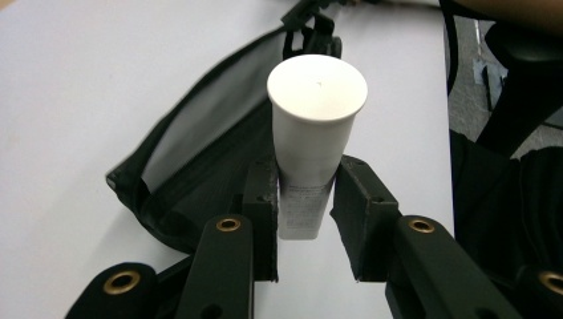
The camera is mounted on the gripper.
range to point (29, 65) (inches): 11.5
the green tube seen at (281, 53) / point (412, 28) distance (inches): No green tube in view
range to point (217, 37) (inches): 12.9
